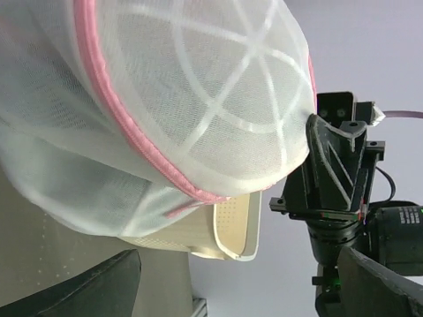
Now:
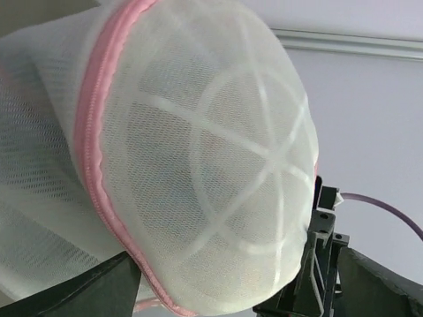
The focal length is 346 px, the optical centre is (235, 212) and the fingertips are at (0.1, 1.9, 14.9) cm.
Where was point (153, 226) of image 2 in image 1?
[159, 116]
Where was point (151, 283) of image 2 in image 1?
[170, 175]
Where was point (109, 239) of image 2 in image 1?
[126, 147]
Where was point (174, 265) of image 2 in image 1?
[186, 149]
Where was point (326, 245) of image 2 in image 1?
[355, 147]
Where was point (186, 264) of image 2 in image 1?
[196, 147]
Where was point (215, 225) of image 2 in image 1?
[213, 109]
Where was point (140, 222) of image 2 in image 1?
[148, 113]
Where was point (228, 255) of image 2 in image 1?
[231, 135]
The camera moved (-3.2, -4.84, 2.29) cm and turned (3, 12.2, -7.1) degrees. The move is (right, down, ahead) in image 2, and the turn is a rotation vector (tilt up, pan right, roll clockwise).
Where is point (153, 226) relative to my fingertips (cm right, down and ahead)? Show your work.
Same point in image 1: (159, 116)
Lens distortion: small
With the camera's turn undone = (159, 116) rotated by (-3, -12.2, 7.1) degrees = (91, 116)
Shift in y = 116 - 226 = -110 px
Pixels from centre = 116 - 212 = -96 px
Depth = (focal length · move down - pixels from centre · move ahead) / shift = (346 · (-4.84) - (-96) · 2.29) / (-110) = (-1674.64 - (-219.84)) / (-110) = -1454.8 / (-110) = 13.2 cm
Right of the camera = (x - centre x) · depth / focal length = (153 - 235) · 13.2 / 346 = -3.1 cm
Down from the camera = (y - centre y) · depth / focal length = (226 - 212) · 13.2 / 346 = 0.5 cm
From the fingertips = (right, down, depth) - fingertips = (-3.1, 0.5, 13.2) - (0.1, 1.9, 14.9) = (-3.2, -1.4, -1.7) cm
Would closing now pinch that exact spot? no
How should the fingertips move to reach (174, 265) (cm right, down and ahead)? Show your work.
Same point in image 1: (186, 149)
Lens distortion: small
With the camera's turn undone = (186, 149) rotated by (-3, -12.2, 7.1) degrees = (116, 154)
Shift in y = 154 - 265 = -111 px
Pixels from centre = 154 - 212 = -58 px
Depth = (focal length · move down - pixels from centre · move ahead) / shift = (346 · (-4.84) - (-58) · 2.29) / (-111) = (-1674.64 - (-132.82)) / (-111) = -1541.82 / (-111) = 13.9 cm
Right of the camera = (x - centre x) · depth / focal length = (174 - 235) · 13.9 / 346 = -2.5 cm
Down from the camera = (y - centre y) · depth / focal length = (265 - 212) · 13.9 / 346 = 2.1 cm
From the fingertips = (right, down, depth) - fingertips = (-2.5, 2.1, 13.9) - (0.1, 1.9, 14.9) = (-2.6, 0.2, -1.0) cm
Would closing now pinch that exact spot? maybe
